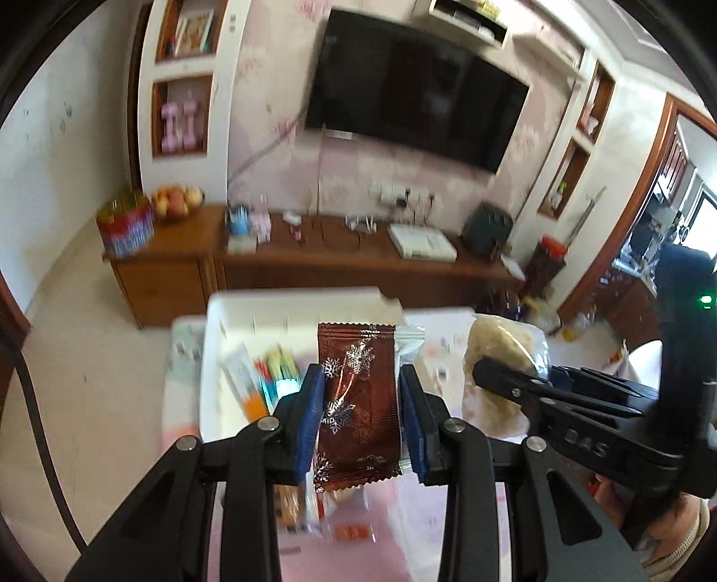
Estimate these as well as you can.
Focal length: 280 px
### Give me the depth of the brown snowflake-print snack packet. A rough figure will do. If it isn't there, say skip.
Approximately 108 mm.

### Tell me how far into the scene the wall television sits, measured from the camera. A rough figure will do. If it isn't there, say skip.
Approximately 923 mm.

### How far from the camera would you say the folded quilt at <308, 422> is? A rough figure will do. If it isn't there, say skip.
skip

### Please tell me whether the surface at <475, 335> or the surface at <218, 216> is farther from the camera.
The surface at <218, 216>.

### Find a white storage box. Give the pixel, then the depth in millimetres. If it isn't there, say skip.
<251, 309>, 435 mm

